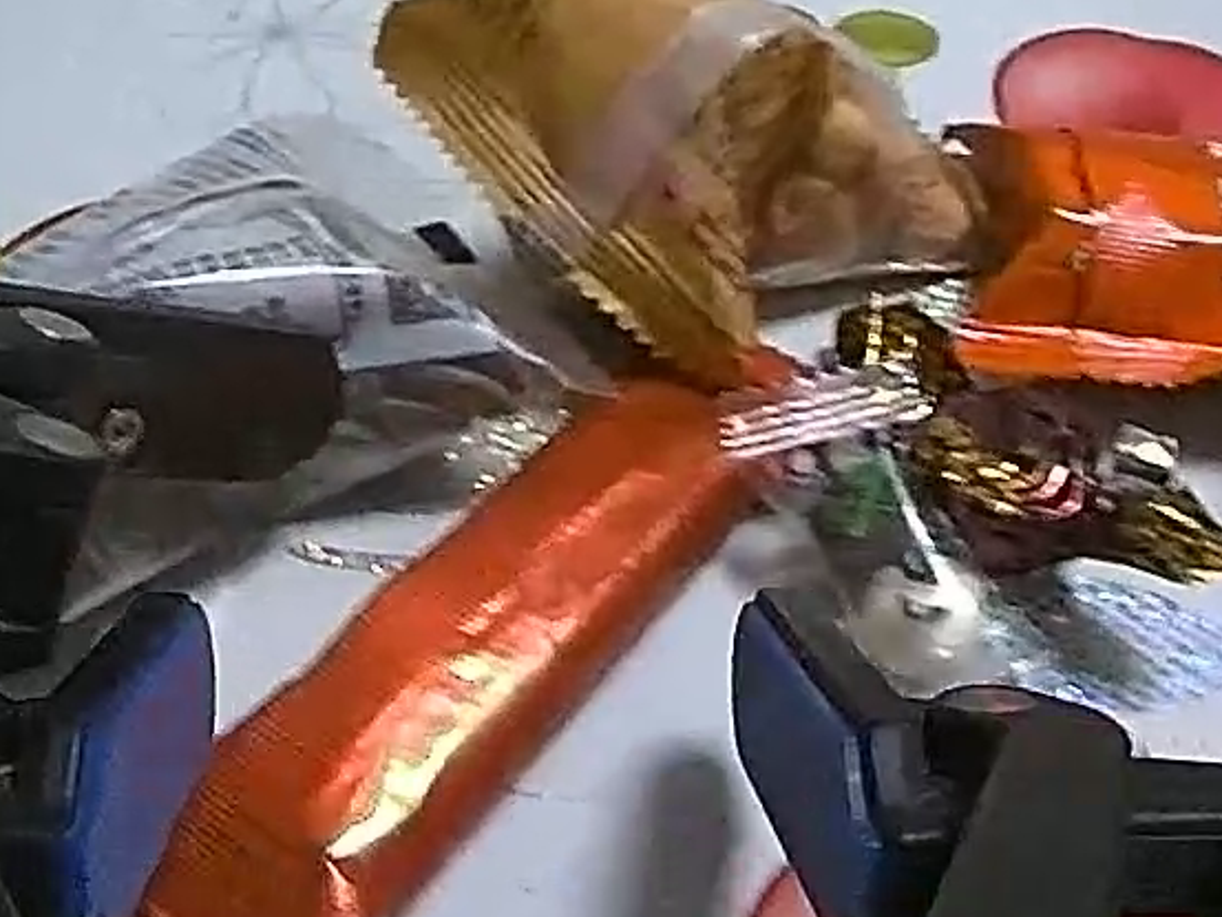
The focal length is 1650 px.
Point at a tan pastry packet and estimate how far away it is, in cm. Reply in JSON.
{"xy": [670, 140], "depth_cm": 20.5}
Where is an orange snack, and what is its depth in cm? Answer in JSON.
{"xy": [1136, 259], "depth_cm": 21.1}
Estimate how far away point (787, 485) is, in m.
0.196
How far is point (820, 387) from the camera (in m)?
0.200
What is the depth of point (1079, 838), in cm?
7.8
